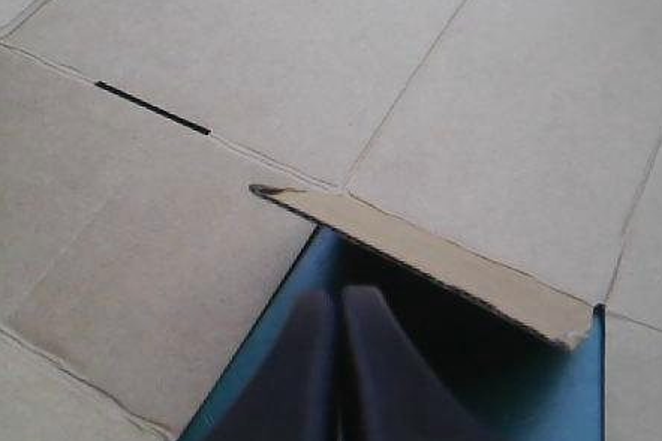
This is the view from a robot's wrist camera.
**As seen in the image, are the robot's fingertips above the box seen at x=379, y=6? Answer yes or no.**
No.

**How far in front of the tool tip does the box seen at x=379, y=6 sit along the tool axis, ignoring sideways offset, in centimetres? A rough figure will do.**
About 24 centimetres.

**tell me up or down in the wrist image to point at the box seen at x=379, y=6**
Up.

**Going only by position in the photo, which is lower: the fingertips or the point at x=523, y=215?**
The fingertips.

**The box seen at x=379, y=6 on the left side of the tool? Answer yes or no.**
No.

